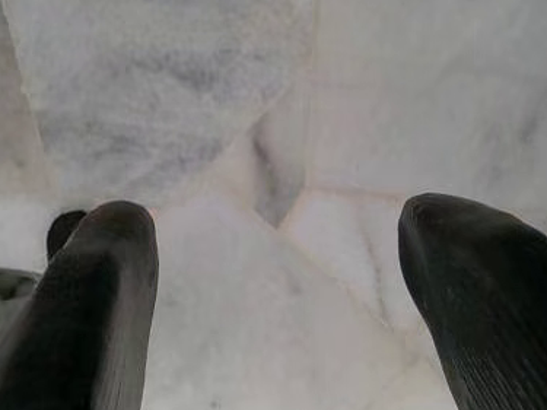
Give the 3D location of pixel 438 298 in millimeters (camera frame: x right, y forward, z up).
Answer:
(25, 92, -14)

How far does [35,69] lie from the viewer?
2.060ft

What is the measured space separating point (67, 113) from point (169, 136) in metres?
0.117

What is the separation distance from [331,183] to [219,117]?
5.88 inches

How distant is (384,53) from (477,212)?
643 mm

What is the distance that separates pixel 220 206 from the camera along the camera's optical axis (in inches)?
25.99

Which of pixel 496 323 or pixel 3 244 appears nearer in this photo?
pixel 496 323

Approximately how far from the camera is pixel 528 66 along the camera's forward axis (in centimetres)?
73.5

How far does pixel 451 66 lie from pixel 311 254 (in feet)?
0.925

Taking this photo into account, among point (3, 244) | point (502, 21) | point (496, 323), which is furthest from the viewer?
point (502, 21)

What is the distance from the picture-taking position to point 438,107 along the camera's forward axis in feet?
2.330

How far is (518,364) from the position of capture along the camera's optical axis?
0.069 meters

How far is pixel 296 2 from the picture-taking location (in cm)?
68.1

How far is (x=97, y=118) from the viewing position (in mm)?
638

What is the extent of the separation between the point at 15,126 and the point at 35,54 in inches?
3.30

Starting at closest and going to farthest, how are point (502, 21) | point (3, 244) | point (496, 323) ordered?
point (496, 323), point (3, 244), point (502, 21)

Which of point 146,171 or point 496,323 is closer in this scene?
point 496,323

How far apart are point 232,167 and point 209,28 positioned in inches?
6.38

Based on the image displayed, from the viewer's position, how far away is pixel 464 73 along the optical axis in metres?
0.718

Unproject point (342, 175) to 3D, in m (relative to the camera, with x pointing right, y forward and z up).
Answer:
(0.077, 0.686, 0.034)

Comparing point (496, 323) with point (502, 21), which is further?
point (502, 21)

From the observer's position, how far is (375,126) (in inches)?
27.34

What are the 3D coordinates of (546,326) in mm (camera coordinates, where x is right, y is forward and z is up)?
(29, 66, -13)
